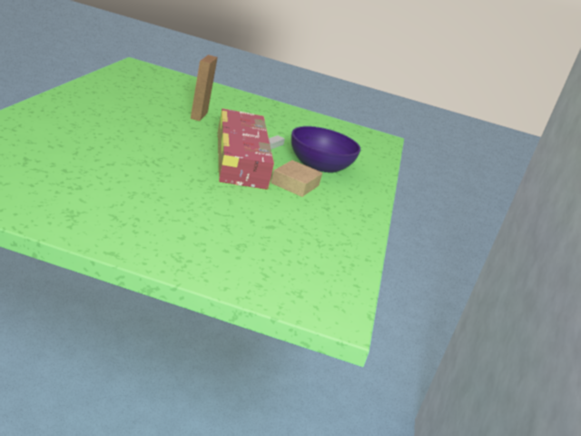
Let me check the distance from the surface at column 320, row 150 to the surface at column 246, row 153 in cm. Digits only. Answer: 27.8
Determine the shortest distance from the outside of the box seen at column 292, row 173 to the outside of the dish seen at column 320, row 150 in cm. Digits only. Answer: 3.8
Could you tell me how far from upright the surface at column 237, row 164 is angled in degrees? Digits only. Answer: 0
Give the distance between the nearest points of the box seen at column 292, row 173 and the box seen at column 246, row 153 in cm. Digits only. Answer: 0.8
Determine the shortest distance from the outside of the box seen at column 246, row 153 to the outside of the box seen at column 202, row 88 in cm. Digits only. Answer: 5.9
